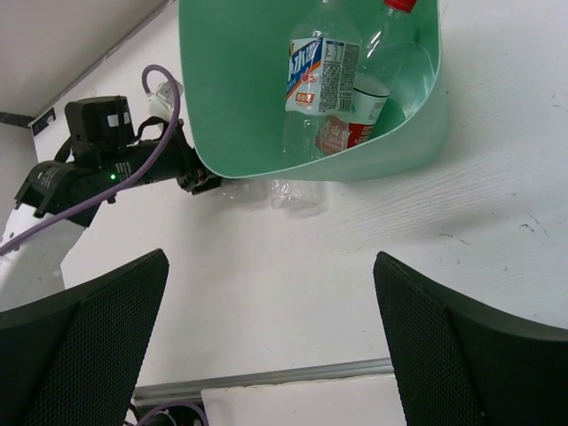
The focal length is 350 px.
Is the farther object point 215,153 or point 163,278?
point 215,153

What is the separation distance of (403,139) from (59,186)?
36.0 centimetres

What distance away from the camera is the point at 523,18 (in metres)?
0.394

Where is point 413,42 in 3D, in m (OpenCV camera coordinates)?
(0.165, -0.226, 0.441)

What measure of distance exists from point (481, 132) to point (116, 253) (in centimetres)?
71.9

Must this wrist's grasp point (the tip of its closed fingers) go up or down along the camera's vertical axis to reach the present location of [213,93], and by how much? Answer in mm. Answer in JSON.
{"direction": "up", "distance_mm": 133}

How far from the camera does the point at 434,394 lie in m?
0.088

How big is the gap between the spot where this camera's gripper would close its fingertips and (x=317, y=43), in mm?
261

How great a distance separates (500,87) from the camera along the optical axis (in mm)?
406

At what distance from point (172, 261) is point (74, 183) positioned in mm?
311

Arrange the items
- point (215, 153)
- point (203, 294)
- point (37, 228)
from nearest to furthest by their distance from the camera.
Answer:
point (215, 153) < point (37, 228) < point (203, 294)

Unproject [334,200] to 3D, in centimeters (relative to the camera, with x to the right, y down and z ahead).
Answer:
(7.3, -2.7, 51.1)

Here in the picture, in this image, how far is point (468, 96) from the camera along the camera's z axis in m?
0.423

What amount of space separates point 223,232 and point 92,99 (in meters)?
0.288

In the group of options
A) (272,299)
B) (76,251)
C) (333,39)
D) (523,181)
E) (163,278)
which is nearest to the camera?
(163,278)

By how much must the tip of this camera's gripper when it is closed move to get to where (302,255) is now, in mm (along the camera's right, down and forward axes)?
(34, 40, 391)

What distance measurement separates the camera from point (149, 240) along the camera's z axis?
705mm

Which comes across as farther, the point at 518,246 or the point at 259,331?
the point at 259,331

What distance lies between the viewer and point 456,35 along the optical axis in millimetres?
427

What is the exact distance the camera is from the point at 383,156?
30.1cm

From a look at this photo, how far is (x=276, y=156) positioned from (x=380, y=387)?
1.151 feet

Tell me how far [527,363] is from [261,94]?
36.1 centimetres

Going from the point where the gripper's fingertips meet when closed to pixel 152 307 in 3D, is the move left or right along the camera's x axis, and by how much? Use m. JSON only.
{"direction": "left", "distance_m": 0.045}

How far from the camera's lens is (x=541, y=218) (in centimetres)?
39.1

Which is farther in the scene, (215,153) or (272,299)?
(272,299)

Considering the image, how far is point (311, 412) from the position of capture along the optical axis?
53.7 centimetres

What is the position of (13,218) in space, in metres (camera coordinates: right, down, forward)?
(-0.304, 0.000, 0.386)
